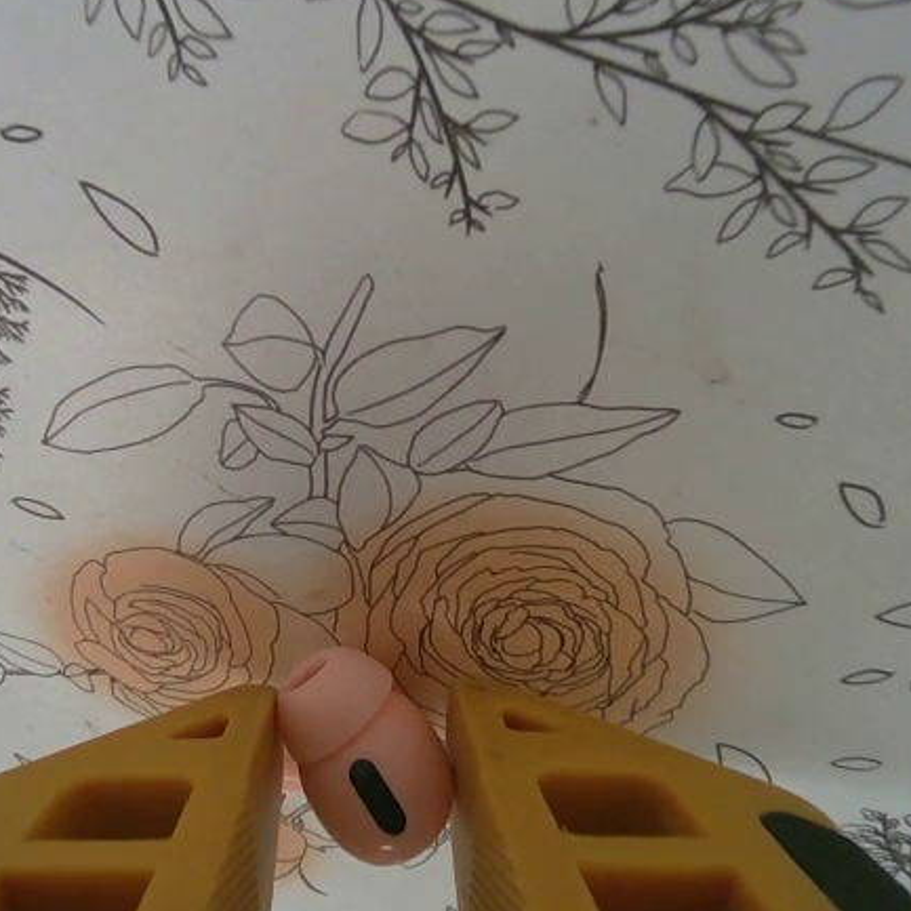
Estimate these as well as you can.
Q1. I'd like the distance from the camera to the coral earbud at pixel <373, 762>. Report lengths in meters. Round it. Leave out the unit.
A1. 0.08

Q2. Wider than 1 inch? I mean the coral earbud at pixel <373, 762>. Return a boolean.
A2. False

